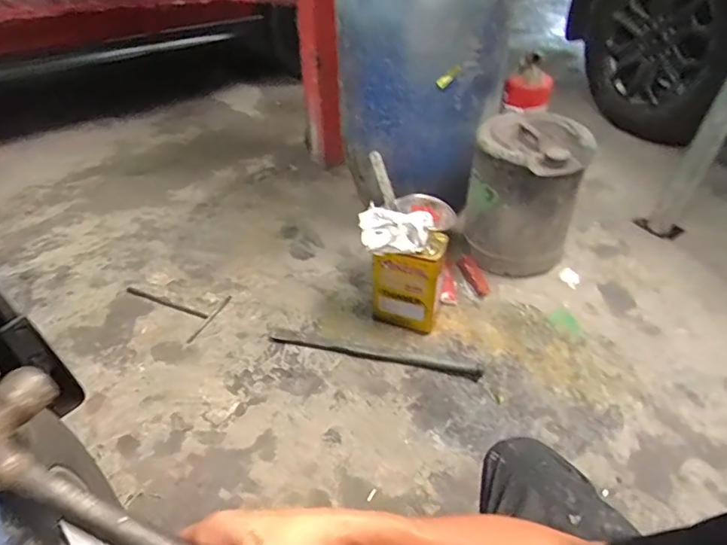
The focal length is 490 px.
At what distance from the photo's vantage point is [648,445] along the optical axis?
1029mm

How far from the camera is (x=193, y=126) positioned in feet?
8.724

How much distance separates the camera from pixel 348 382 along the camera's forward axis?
1.232 metres

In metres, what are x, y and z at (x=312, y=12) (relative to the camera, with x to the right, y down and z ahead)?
(-0.160, -0.811, 1.526)

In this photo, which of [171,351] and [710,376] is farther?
[171,351]

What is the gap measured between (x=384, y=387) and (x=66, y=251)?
129.8cm

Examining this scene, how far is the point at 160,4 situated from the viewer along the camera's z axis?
6.891 feet

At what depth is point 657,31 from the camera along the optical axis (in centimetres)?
151.0

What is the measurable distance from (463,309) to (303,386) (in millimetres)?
513

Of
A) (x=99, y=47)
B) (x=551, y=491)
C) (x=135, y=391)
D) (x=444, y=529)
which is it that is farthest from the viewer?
(x=99, y=47)

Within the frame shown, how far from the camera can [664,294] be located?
1.311 metres

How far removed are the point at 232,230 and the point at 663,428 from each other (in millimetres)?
1415

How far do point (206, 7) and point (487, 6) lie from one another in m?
1.567

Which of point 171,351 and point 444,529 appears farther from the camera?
point 171,351

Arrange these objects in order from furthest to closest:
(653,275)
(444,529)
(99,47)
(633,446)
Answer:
(99,47) → (653,275) → (633,446) → (444,529)

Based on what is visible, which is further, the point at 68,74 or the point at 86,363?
the point at 68,74

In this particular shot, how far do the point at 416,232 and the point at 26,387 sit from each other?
90.3 cm

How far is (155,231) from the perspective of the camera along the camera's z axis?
5.721 ft

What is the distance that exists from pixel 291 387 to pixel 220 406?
17.8cm

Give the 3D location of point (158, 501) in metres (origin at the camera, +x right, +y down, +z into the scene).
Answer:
(-0.422, 0.473, 1.009)

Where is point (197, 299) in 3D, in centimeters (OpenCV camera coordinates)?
(-50.9, 8.4, 149.7)

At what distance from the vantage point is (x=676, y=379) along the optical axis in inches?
44.58

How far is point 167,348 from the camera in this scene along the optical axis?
1.340 m
